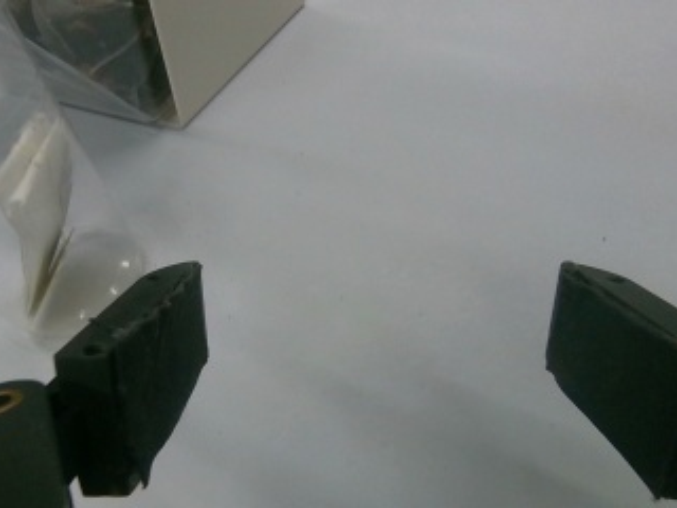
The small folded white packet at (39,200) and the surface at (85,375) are 8.0 cm apart.
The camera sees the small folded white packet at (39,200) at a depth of 12.0 cm.
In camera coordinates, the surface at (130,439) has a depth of 6.5 cm.
